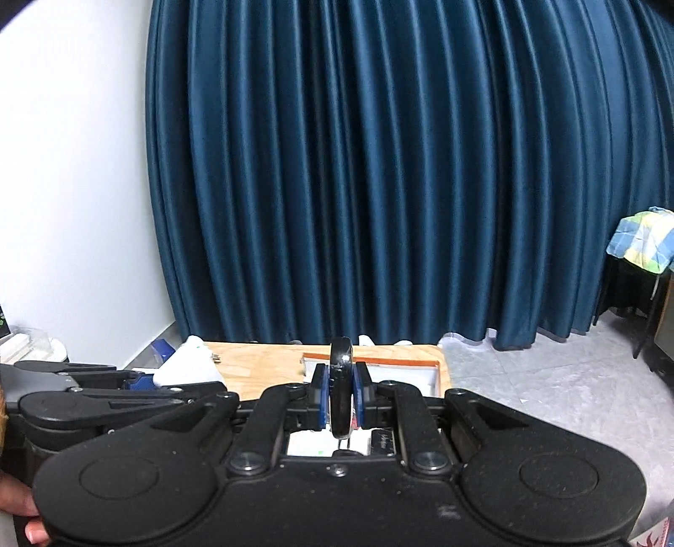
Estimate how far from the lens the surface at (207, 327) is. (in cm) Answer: 118.8
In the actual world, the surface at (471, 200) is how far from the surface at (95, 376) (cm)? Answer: 113.8
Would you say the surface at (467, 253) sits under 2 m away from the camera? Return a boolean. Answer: true
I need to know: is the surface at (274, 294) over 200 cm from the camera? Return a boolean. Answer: false
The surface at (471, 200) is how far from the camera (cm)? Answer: 101.7
